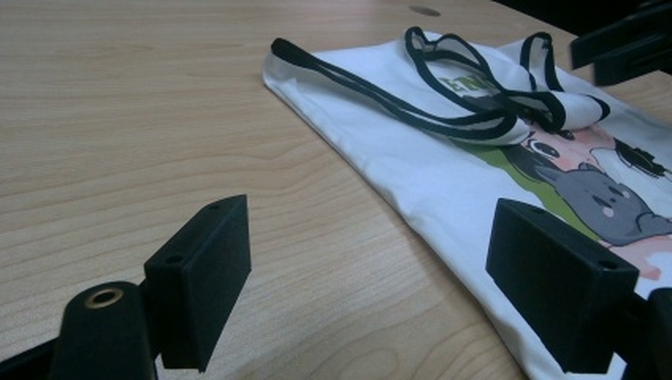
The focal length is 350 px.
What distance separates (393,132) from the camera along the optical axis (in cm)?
22.9

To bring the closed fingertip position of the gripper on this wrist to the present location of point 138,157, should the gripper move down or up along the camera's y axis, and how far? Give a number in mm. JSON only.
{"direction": "up", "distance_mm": 25}

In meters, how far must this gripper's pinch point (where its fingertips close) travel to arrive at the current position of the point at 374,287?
0.045

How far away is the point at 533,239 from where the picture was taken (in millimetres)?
82

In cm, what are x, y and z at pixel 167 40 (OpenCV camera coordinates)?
(-14.2, -12.6, 28.7)

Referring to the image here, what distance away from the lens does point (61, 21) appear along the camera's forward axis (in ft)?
0.918

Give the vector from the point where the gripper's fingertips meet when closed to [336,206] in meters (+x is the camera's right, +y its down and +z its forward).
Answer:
(-0.009, 0.001, 0.061)

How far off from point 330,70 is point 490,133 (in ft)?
0.392

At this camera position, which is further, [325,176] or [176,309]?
[325,176]

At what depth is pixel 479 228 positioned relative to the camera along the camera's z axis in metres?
0.175

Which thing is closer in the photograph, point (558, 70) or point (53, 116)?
point (53, 116)

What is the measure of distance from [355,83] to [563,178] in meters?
0.155

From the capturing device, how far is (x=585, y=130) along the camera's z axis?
288 mm

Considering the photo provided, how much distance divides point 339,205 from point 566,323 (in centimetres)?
11.6

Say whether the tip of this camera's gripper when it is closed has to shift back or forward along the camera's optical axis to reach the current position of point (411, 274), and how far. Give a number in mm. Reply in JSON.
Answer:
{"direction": "forward", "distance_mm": 37}

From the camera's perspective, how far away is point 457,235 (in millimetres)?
169

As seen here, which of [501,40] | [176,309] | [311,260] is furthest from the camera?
[501,40]

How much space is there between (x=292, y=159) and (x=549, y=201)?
0.153m

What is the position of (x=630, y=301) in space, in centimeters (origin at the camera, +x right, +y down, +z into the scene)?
(5.6, 2.1, 6.5)

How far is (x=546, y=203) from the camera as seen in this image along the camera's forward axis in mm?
201

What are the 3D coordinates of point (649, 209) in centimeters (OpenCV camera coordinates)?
(19.7, 1.2, 21.5)

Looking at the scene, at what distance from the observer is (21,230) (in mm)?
135

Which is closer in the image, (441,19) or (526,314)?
(526,314)

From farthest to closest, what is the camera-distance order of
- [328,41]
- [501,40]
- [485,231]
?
1. [501,40]
2. [328,41]
3. [485,231]

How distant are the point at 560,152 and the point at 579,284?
8.71 inches

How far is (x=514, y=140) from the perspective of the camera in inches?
9.29

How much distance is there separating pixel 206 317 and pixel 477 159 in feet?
0.651
